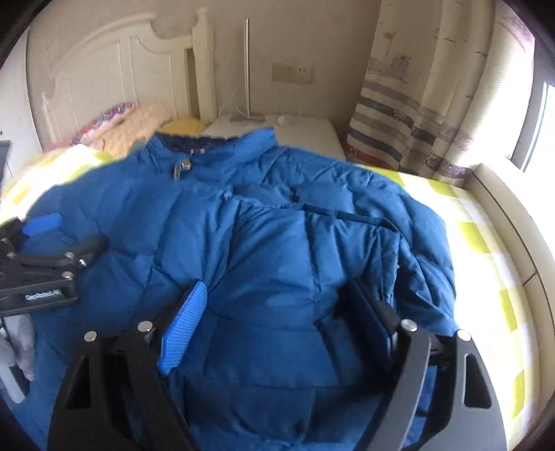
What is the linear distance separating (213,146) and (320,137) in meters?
0.558

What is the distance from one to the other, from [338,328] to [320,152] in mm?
607

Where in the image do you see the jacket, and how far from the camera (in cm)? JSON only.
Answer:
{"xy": [278, 243], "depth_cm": 11.5}

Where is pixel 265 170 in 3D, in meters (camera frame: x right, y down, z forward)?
(-0.012, -0.061, 0.217)

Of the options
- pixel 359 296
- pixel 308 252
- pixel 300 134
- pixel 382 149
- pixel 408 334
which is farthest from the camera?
pixel 300 134

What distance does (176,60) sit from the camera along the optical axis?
2.135ft

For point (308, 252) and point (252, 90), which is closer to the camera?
point (308, 252)

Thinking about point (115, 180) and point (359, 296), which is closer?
point (359, 296)

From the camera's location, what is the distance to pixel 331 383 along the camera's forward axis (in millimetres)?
69

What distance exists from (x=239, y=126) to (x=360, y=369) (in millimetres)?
841

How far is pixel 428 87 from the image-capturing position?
0.317 metres

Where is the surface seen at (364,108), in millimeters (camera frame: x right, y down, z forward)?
(283, -391, 573)

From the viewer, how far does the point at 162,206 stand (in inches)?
5.28

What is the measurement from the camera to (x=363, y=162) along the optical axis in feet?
2.086

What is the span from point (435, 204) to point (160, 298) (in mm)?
317

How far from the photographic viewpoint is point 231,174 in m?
0.210

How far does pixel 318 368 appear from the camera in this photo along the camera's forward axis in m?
0.074

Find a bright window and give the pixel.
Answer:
(534, 121)

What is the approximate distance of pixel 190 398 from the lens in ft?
0.200
